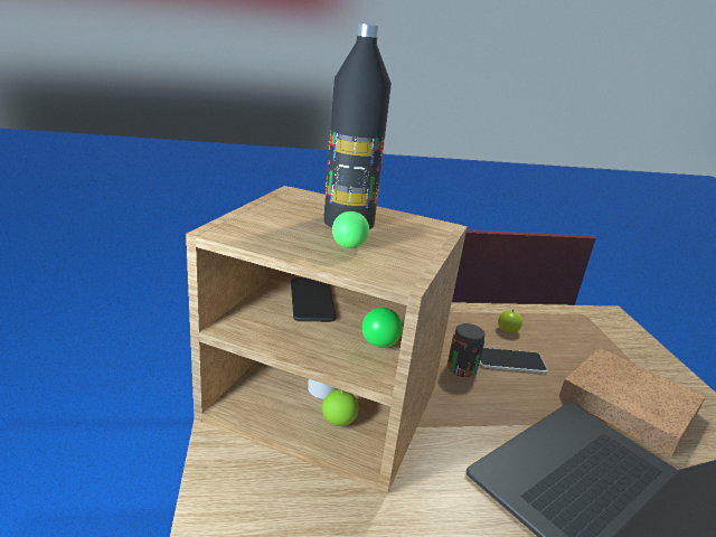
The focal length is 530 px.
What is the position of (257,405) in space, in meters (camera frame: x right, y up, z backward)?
(-0.185, -0.253, -0.982)

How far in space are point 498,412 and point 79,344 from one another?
5.754 ft

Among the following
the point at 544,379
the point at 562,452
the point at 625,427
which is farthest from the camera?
the point at 544,379

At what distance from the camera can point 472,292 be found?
1.703 metres

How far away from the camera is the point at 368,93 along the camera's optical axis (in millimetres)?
784

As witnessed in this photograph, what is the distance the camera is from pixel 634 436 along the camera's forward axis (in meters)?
1.031

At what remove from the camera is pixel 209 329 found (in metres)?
0.885

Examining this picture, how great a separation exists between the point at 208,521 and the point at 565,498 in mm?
560

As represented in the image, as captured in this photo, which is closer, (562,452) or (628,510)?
(628,510)

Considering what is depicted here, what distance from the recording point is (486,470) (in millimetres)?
901

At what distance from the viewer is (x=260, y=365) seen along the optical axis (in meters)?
1.091

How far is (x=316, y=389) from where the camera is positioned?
39.86 inches

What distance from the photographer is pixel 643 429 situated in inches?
39.96

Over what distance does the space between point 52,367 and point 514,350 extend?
1.683 metres

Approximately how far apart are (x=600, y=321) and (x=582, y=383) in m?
0.403

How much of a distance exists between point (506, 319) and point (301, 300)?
57.4cm

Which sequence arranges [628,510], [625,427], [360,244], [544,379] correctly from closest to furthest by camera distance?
[360,244] → [628,510] → [625,427] → [544,379]

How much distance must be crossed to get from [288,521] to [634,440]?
2.232 feet

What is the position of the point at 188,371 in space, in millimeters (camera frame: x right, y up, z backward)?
(-649, -396, -2038)

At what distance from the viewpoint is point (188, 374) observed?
202.6 cm

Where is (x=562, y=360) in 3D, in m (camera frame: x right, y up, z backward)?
(0.479, -0.216, -1.249)

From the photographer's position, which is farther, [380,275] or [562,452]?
[562,452]
